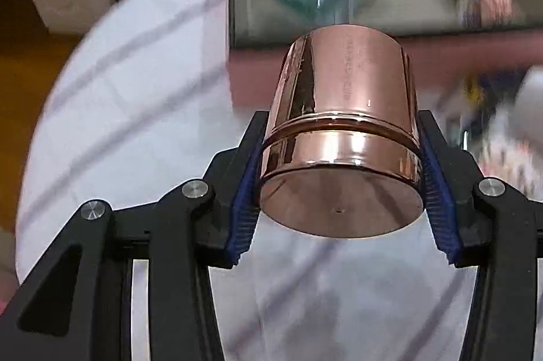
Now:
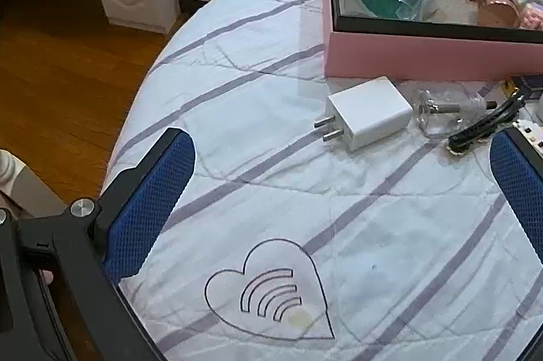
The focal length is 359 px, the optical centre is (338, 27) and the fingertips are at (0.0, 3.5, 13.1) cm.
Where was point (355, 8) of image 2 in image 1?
[269, 8]
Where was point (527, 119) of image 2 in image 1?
[500, 135]
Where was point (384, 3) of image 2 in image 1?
out of view
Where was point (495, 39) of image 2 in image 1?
[446, 37]
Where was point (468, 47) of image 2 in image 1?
[415, 51]
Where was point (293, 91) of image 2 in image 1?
[193, 133]
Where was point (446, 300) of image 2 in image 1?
out of view
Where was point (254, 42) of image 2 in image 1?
[150, 70]
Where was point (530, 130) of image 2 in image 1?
[504, 150]
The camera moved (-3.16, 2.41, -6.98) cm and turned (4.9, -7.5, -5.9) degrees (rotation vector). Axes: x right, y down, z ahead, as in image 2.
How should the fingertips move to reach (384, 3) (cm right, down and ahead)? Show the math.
Same point in image 1: out of view, so can't triangulate
Depth ≈ 29.3 cm
Right of the camera = (x - centre x) × depth / focal length = (384 - 338) × 29.3 / 359 = 3.8 cm
Down from the camera = (y - centre y) × depth / focal length = (3 - 27) × 29.3 / 359 = -2.0 cm
From the fingertips = (right, down, depth) - fingertips = (3.8, -2.0, 29.3) - (0.0, 3.5, 13.1) = (3.8, -5.5, 16.2) cm
Between the fingers? no
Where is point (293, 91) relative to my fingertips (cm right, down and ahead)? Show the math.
Same point in image 1: (193, 133)
Lens distortion: too large to triangulate
Depth ≈ 26.4 cm
Right of the camera = (x - centre x) × depth / focal length = (293 - 338) × 26.4 / 359 = -3.3 cm
Down from the camera = (y - centre y) × depth / focal length = (91 - 27) × 26.4 / 359 = 4.7 cm
From the fingertips = (right, down, depth) - fingertips = (-3.3, 4.7, 26.4) - (0.0, 3.5, 13.1) = (-3.3, 1.2, 13.3) cm
Between the fingers? no
